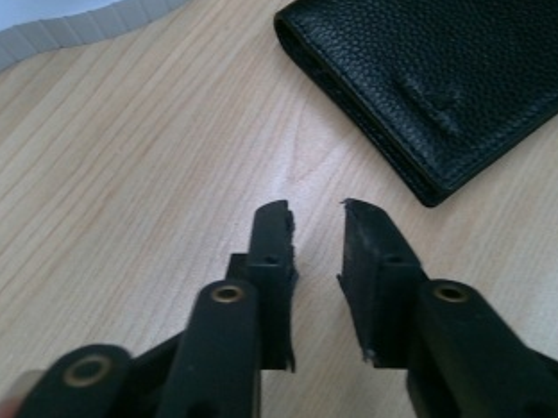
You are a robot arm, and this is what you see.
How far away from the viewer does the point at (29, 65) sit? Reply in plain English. The point at (29, 65) sits about 166 millimeters away.
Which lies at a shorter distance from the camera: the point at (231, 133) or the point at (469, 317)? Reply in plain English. Pretty sure it's the point at (469, 317).
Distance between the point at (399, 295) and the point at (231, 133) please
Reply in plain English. 97 millimeters or so.
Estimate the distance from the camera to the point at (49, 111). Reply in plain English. It's 158 millimeters away.
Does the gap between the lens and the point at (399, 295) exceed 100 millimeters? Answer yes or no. no
